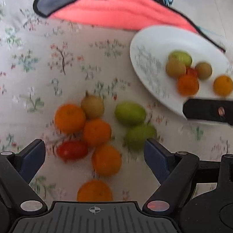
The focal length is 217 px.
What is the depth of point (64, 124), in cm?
21.8
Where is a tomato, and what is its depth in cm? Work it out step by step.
Position in the image: (71, 150)
Opposite edges: (56, 153), (88, 147)
Size in pixels = sqrt((88 - 56)**2 + (153 - 147)**2) = 33 px
Physical size ~ 3.2 cm
Depth = focal length * physical size / size in pixels = 217 * 3.2 / 33 = 21.0 cm
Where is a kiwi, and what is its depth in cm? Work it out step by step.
Position in the image: (92, 105)
Opposite edges: (81, 108), (104, 104)
Size in pixels = sqrt((104 - 81)**2 + (108 - 104)**2) = 23 px
Physical size ~ 2.5 cm
Depth = focal length * physical size / size in pixels = 217 * 2.5 / 23 = 23.6 cm
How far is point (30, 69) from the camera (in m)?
0.275
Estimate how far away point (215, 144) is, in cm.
25.0
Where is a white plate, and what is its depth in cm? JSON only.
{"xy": [142, 52], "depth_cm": 31.8}
